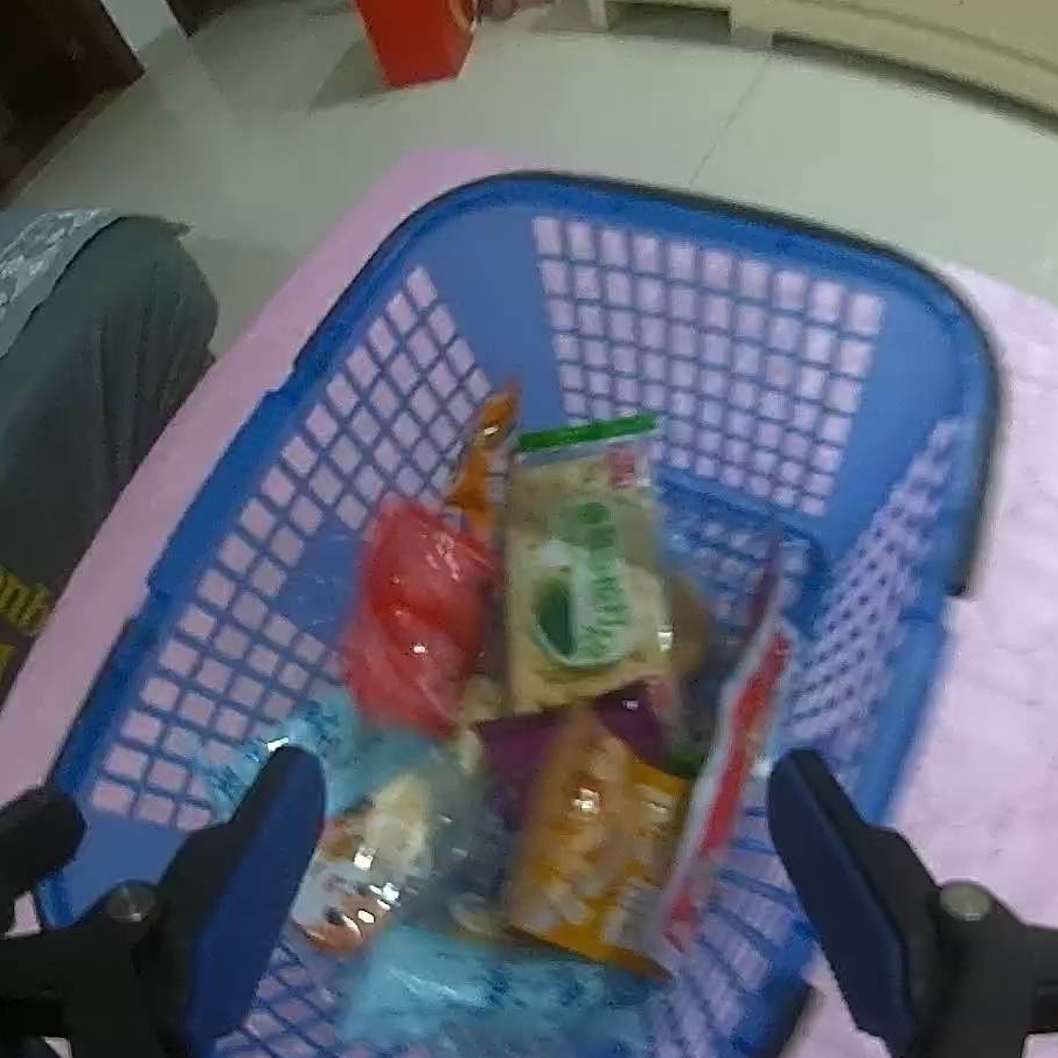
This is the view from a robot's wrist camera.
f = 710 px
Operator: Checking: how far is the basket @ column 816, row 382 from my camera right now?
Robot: ~20.3 cm.
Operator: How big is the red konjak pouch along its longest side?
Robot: ~7.2 cm.
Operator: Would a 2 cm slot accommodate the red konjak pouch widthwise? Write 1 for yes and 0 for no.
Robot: 0
